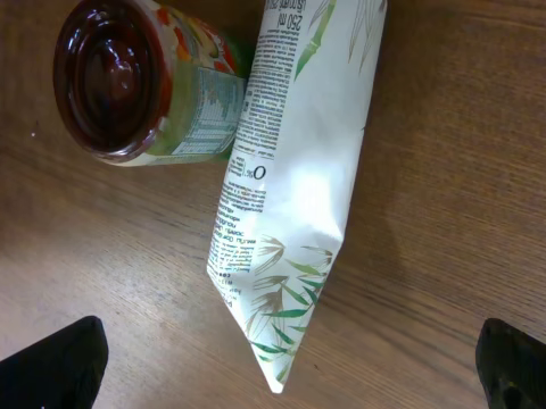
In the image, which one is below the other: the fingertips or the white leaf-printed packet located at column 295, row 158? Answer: the fingertips
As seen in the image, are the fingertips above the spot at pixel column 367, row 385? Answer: yes
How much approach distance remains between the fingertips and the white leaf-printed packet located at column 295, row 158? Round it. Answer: around 8 centimetres
